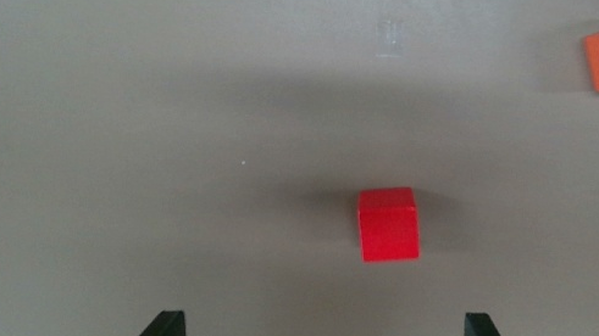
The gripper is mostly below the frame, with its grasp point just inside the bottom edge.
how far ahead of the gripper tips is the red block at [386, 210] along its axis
Roughly 23.5 cm.
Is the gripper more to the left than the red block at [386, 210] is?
Yes.
